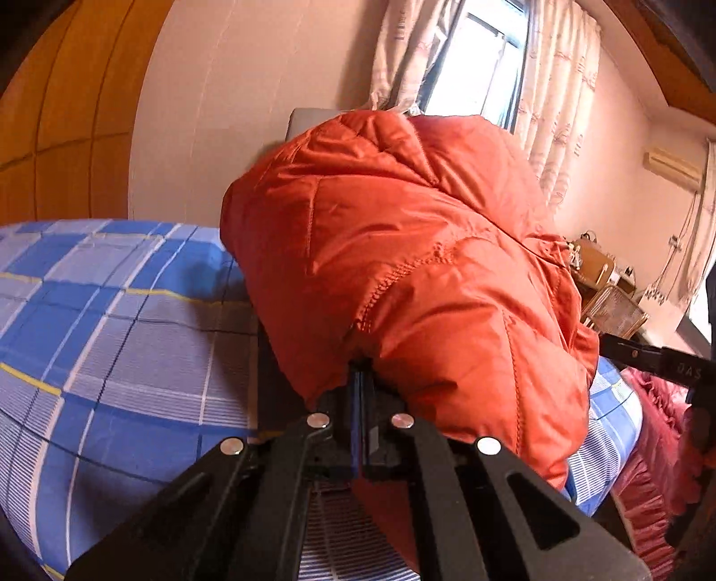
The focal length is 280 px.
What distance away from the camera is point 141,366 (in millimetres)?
166

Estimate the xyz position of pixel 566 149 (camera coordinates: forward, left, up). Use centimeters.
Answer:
(110.6, -126.9, 89.6)

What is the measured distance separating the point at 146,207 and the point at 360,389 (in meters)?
1.57

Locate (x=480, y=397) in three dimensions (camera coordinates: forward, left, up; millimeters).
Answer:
(88, -45, -36)

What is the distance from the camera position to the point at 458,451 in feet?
0.23

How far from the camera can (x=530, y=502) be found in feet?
0.15

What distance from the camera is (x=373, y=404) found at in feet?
0.30

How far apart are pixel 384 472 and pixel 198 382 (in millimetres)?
173

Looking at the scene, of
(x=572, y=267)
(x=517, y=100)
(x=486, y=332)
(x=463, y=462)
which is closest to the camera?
(x=463, y=462)

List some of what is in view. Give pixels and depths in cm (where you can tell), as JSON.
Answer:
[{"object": "orange quilted puffer jacket", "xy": [403, 268], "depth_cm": 11.7}, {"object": "pink ruffled cloth", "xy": [654, 447]}]

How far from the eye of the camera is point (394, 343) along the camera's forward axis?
10.4 cm

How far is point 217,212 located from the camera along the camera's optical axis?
4.000ft

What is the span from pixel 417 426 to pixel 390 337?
0.124 feet

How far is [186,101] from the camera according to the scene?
2.789 ft

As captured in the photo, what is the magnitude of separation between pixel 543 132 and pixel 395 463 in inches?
67.45

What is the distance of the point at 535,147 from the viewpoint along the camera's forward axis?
3.653ft

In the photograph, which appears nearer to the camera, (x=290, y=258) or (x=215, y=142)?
(x=290, y=258)

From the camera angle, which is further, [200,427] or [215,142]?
[215,142]
